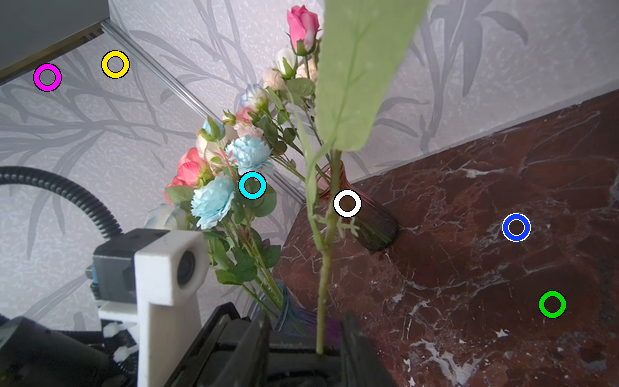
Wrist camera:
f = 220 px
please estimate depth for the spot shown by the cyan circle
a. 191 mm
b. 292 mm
b
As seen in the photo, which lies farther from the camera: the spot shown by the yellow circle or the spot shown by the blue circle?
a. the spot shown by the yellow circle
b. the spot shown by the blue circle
a
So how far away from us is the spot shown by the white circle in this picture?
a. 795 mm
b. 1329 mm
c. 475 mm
c
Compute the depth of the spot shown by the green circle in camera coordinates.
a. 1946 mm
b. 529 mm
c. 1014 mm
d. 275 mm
d
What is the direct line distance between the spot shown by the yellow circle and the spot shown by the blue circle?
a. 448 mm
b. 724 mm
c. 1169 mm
c
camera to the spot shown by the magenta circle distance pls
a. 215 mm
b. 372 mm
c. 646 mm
c
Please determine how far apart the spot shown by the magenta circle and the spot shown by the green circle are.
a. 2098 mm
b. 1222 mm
b
